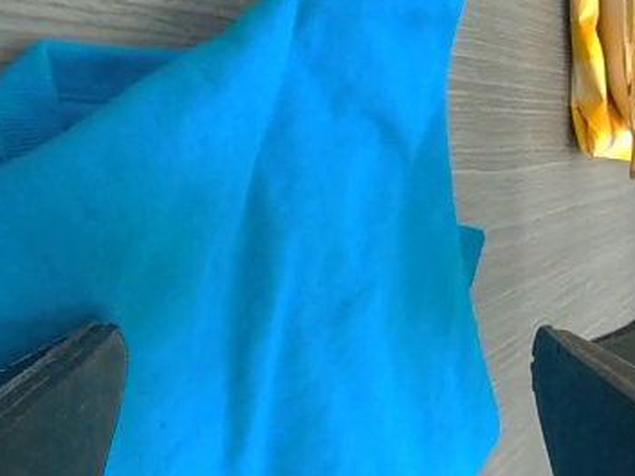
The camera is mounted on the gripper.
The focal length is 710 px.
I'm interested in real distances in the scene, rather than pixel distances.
Straight-line distance, point <92, 9> to point <390, 36>: 3.4 inches.
The distance from the camera to point <92, 9> is 7.0 inches.
The camera sees point <44, 65> at a depth of 6.2 inches.
